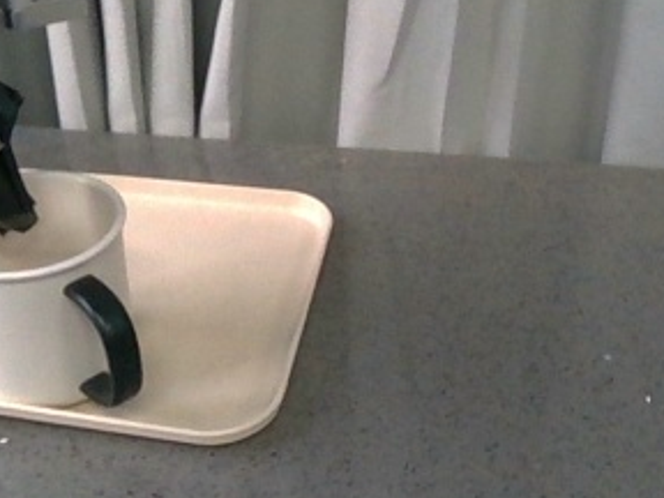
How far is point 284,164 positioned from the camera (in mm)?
662

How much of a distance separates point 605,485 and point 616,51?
1.059ft

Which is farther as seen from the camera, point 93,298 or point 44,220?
point 44,220

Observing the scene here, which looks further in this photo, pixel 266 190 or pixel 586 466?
pixel 266 190

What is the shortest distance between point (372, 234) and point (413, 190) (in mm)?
66

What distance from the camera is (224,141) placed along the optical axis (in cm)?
69.4

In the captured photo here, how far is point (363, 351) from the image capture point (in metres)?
0.486

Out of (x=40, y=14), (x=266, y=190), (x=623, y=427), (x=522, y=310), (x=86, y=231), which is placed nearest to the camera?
(x=40, y=14)

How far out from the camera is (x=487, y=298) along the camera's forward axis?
52.8 centimetres

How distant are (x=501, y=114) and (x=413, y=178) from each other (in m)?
0.077

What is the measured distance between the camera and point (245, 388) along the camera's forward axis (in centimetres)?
46.0

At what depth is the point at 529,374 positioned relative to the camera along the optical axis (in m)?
0.473

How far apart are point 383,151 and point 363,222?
0.103 metres

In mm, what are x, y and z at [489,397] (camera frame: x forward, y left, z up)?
(459, -77, -73)

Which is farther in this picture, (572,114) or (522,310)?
(572,114)

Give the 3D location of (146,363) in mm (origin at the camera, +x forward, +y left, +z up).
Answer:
(475, 97, -59)

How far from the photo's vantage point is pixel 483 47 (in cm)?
62.0

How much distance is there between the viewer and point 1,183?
40.8 centimetres

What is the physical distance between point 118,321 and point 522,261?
26.4 centimetres

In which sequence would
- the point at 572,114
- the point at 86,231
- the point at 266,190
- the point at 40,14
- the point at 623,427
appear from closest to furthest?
the point at 40,14
the point at 623,427
the point at 86,231
the point at 266,190
the point at 572,114

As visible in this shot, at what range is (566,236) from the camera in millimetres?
588

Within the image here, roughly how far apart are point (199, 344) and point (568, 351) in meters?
0.195

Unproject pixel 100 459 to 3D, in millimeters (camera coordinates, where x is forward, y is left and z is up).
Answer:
(418, 107, -97)
